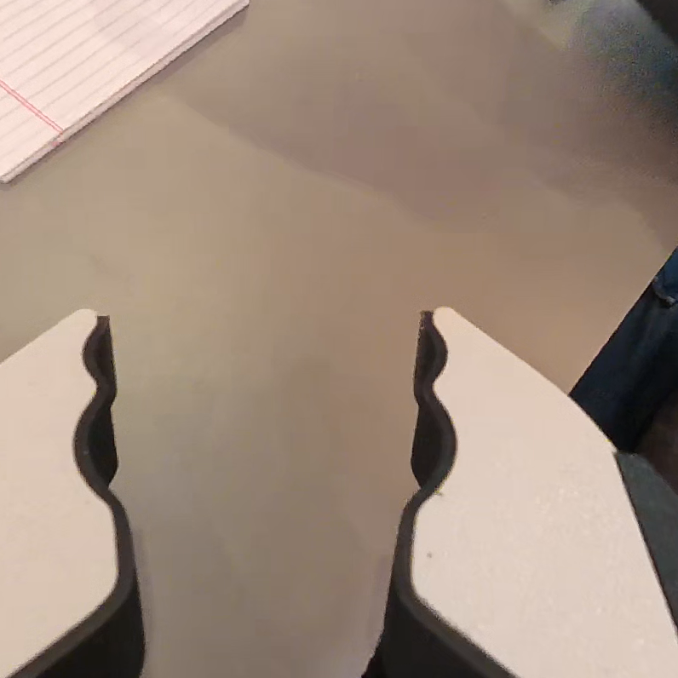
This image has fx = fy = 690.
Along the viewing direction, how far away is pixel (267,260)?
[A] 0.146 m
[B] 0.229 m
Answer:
[B] 0.229 m
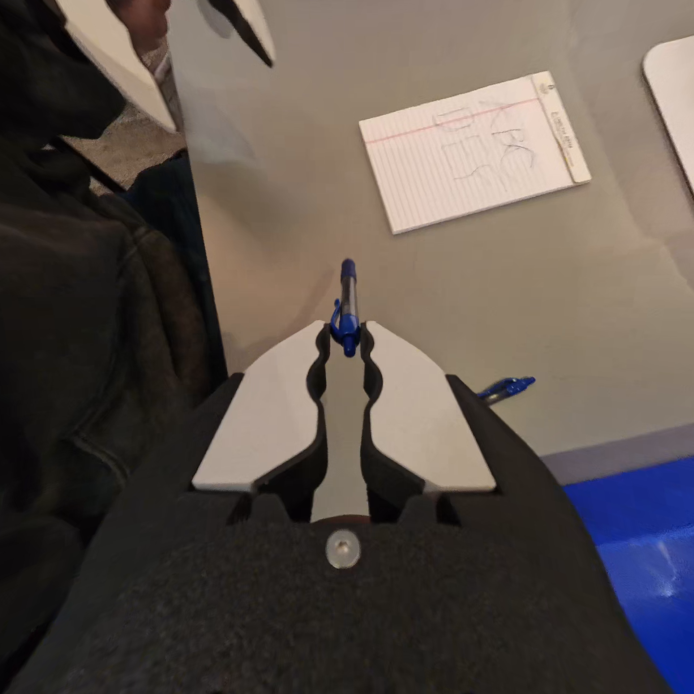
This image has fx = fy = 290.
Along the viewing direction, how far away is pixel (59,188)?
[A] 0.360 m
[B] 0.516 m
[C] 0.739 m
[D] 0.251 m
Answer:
[A] 0.360 m
